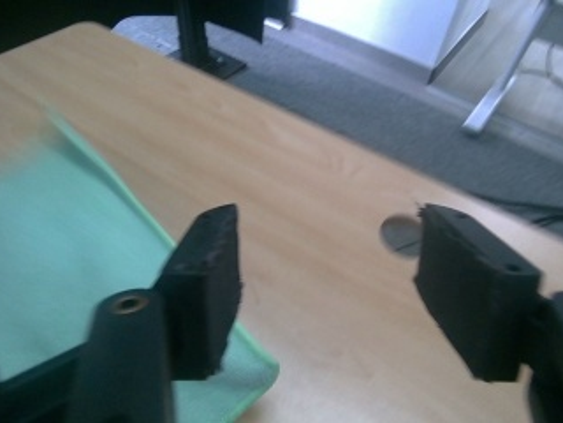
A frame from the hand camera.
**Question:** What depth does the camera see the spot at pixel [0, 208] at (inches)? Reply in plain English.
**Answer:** From the viewpoint of this photo, the spot at pixel [0, 208] is 13.9in away.

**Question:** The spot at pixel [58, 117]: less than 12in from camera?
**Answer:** nope

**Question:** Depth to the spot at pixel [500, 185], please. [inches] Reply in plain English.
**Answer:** The spot at pixel [500, 185] sits 53.9in from the camera.

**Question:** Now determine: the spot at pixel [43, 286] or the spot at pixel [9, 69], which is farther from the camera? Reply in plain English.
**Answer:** Comparing the spot at pixel [43, 286] with the spot at pixel [9, 69], the object at greater depth is the spot at pixel [9, 69].

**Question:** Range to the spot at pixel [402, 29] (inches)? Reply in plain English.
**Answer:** The picture puts the spot at pixel [402, 29] at a depth of 66.3in.

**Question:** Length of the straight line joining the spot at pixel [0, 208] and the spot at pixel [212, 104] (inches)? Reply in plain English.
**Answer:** From the spot at pixel [0, 208] to the spot at pixel [212, 104] it is 9.4in.

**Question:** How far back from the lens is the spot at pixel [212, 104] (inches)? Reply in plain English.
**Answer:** In camera coordinates, the spot at pixel [212, 104] has a depth of 18.3in.

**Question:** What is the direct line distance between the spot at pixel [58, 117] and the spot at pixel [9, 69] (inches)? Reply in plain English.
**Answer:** distance from the spot at pixel [58, 117] to the spot at pixel [9, 69] is roughly 5.1in

